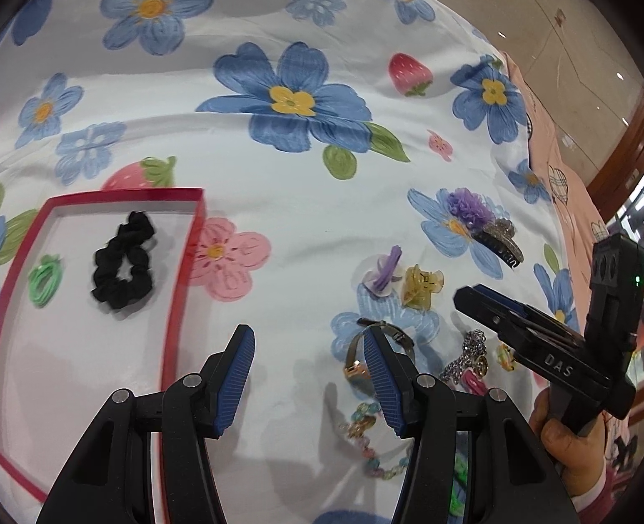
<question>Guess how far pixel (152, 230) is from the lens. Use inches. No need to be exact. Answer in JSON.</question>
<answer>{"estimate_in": 7}</answer>
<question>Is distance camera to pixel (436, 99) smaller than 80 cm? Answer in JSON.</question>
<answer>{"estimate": true}</answer>
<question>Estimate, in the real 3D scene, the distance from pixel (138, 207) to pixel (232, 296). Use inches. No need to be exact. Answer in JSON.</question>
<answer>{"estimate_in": 5}</answer>
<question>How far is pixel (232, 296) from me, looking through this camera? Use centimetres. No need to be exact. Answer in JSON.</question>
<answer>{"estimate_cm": 19}</answer>
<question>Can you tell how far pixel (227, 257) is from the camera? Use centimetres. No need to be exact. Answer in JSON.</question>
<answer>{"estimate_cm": 20}</answer>
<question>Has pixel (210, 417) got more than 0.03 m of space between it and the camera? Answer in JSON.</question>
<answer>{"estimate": true}</answer>
